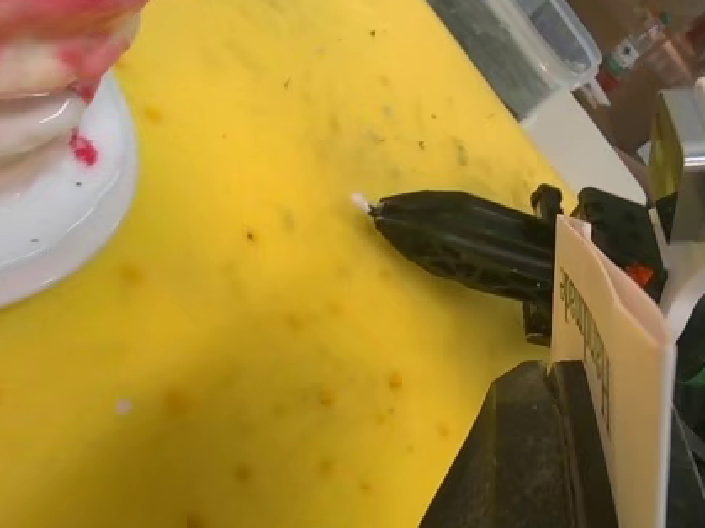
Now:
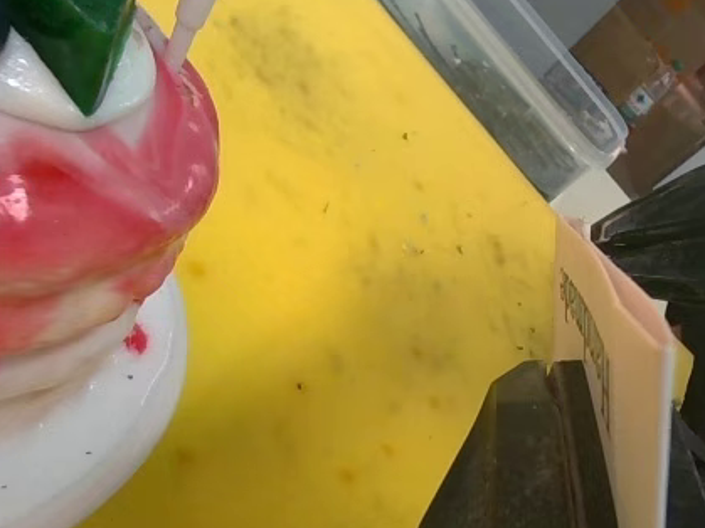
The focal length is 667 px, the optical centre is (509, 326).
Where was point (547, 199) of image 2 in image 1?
[517, 118]
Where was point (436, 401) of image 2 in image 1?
[388, 273]
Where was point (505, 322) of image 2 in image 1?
hidden
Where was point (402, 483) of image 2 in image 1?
[349, 337]
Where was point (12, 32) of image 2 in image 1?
out of view
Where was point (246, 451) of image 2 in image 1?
[194, 281]
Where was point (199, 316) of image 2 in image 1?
[152, 156]
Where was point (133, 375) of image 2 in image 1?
[81, 183]
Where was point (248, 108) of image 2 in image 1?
out of view
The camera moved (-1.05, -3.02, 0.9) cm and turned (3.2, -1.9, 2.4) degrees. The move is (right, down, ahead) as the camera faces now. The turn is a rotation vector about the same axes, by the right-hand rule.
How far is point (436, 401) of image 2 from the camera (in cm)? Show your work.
In image 1: (388, 273)
Lens distortion: small
Corrected for the turn = (388, 273) rotated by (-3.2, 1.9, -2.4) degrees = (410, 315)
Disparity in y = 315 − 401 = -86 px
Pixels from centre = 315 − 326 = -11 px
Depth = (focal length × move down − pixels from centre × move ahead) / disparity = (667 × (-3.02) − (-11) × 0.9) / (-86) = (-2014.34 − (-9.9)) / (-86) = -2004.44 / (-86) = 23.3 cm
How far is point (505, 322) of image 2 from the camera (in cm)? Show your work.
In image 1: hidden, so can't triangulate
Depth ≈ 29.8 cm
